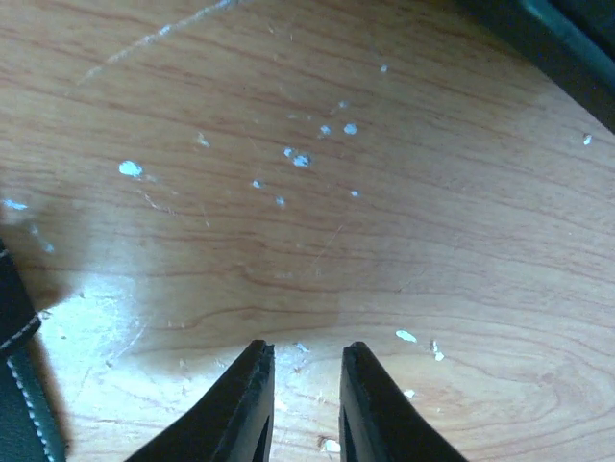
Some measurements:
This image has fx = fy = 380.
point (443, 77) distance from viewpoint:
99 mm
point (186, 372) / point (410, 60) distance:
104 mm
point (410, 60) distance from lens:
96 mm
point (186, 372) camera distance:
105 mm
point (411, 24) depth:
94 mm
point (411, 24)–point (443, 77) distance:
16 mm
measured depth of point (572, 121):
109 mm
